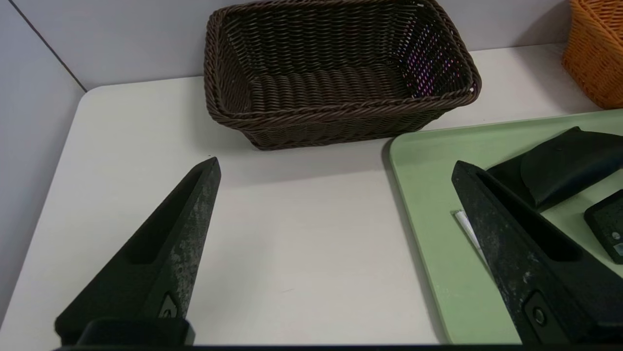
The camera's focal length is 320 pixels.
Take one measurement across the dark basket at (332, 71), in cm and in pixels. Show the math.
Actual span ~ 29.9 cm
Edge pixels: (204, 80), (470, 57)
Span in the image = sqrt((470 - 204)**2 + (80 - 57)**2) = 267 px
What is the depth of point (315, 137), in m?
0.39
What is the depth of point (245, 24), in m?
0.41
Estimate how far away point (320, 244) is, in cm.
34.7
